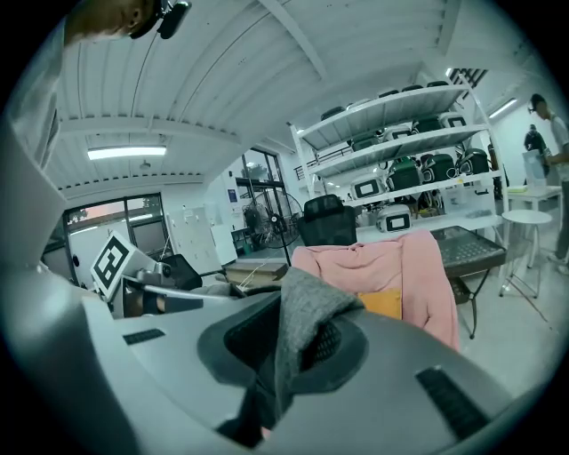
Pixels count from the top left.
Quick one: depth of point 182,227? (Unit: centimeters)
265.7 centimeters
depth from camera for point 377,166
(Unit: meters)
1.419 meters
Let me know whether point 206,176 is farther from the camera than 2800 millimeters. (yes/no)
yes
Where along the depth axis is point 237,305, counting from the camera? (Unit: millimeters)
78 millimeters
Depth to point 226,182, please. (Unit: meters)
4.331 meters
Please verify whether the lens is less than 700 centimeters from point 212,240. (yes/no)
yes
